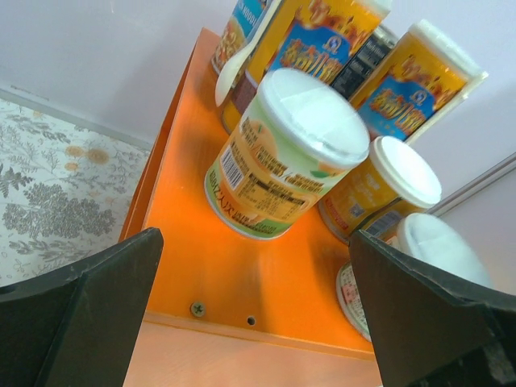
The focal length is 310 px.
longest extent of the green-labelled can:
11.0cm
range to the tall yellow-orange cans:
23.6cm
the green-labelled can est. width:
6.7cm
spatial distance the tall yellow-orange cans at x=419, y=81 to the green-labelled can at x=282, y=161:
14.7cm
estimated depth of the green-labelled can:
16.6cm
